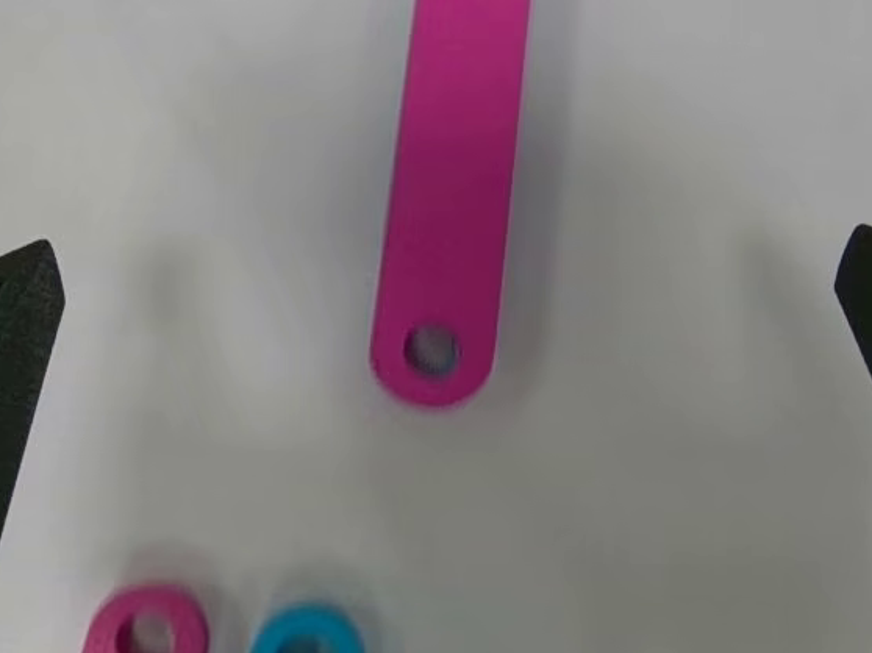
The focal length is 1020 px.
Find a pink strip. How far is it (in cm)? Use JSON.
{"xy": [471, 5], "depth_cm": 17.6}
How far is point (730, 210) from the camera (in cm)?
18.3
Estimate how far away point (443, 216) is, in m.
0.17
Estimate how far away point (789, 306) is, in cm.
17.9
